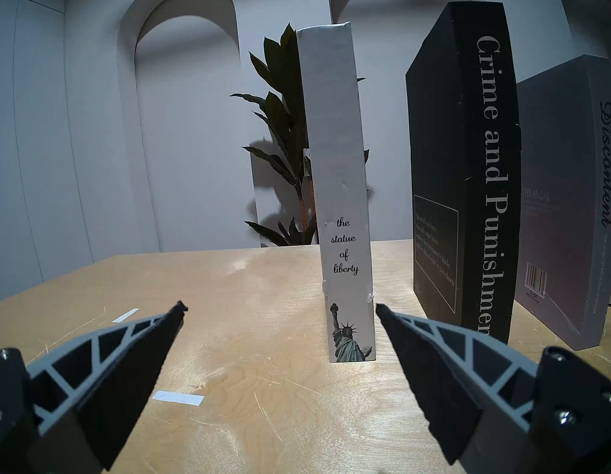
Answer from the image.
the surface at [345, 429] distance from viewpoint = 18 centimetres
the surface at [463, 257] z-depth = 20 centimetres
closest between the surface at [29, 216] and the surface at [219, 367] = the surface at [219, 367]
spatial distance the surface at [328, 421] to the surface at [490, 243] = 16 centimetres
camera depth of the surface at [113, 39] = 147 centimetres
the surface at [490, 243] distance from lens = 20 centimetres
